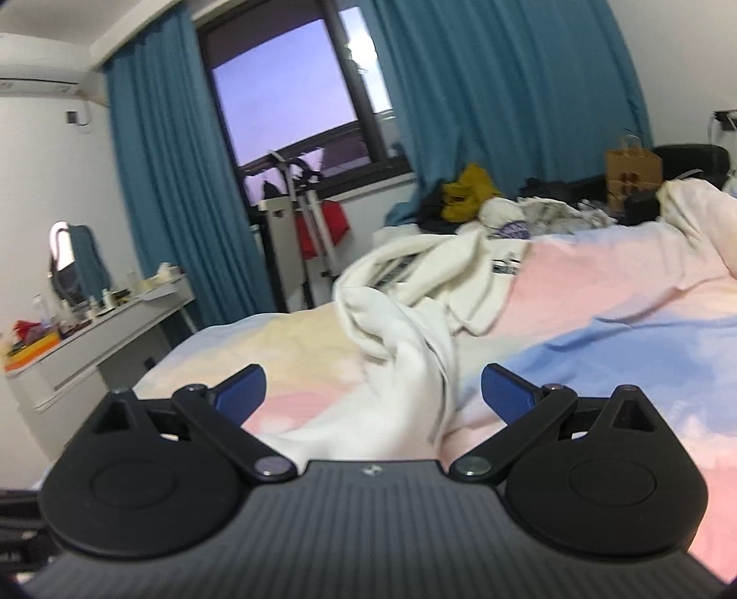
### Depth to the spot at pixel (195, 243), please. (in feet) No need to be exact.
6

### What's the distance to the spot at pixel (582, 165) from the camera position? (in feet) No need to be exact.
5

### Depth of the spot at pixel (457, 124) from the viewer? (in feet) No need to be exact.
5

### How much distance separates the camera from the spot at pixel (504, 272)? (in feet) No need to be exact.
2

### Please tell me the depth of the spot at pixel (602, 137) as seen from the camera. (in feet) No need to be exact.
5

### What's the distance from my viewpoint to the spot at pixel (290, 208)? (in feet) No need to be exact.
4

### Find the depth of the spot at pixel (568, 126). (in feet) No need to be exact.
5

### Find the real distance, not the image one, between the spot at pixel (290, 208) and the spot at pixel (504, 272). (in feet) No need to be exact.
3

